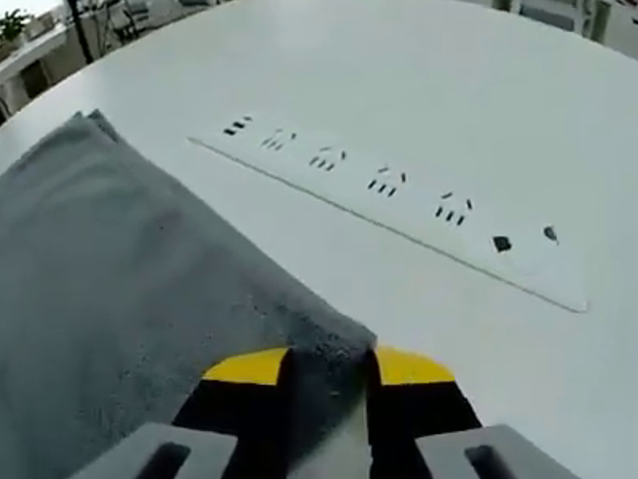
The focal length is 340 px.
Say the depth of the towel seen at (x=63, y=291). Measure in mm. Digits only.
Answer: 152
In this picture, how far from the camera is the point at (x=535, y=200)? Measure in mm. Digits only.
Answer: 177
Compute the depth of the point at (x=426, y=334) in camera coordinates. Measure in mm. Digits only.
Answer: 137
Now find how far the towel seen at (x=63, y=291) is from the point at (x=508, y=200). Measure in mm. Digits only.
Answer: 267
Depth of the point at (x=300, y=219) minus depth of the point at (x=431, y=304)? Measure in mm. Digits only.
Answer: 38
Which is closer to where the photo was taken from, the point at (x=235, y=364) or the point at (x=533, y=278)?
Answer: point at (x=235, y=364)
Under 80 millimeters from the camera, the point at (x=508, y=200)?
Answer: No.
